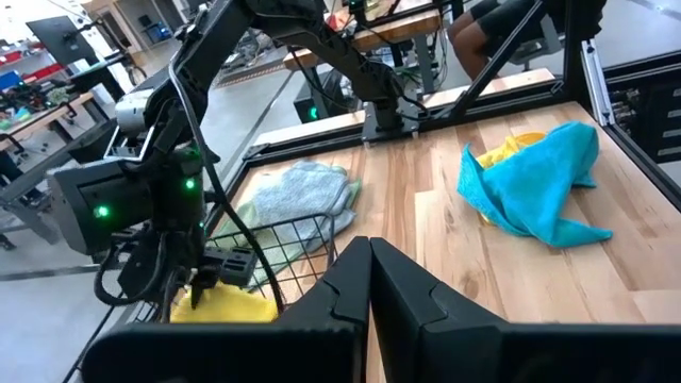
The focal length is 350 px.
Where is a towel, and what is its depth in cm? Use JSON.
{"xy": [516, 192], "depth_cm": 46.3}
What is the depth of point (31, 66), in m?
3.59
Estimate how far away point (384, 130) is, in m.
0.76
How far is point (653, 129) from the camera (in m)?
0.67
